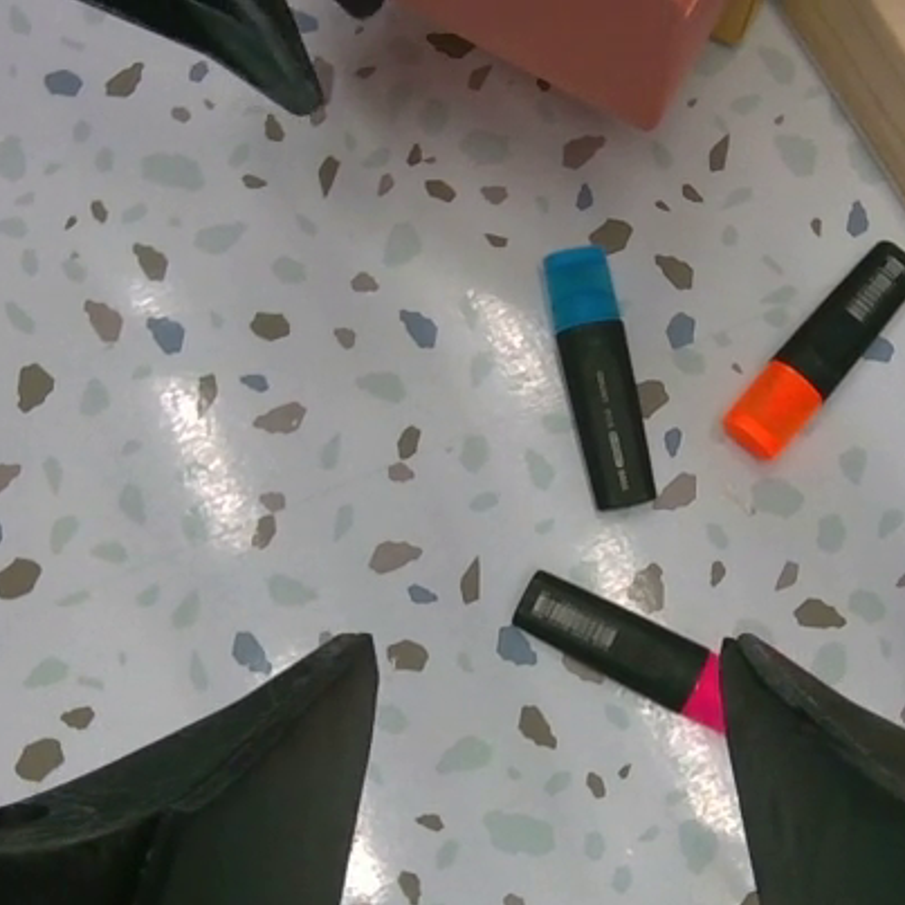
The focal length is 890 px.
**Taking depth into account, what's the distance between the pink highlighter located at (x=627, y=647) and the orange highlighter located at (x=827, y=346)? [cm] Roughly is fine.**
14 cm

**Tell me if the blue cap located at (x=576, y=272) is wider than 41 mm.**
No

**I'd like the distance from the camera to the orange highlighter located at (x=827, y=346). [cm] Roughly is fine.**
35 cm

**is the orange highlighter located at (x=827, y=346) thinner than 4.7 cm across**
Yes

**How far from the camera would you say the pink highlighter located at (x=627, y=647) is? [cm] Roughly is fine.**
33 cm

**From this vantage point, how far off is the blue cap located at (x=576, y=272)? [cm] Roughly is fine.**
35 cm

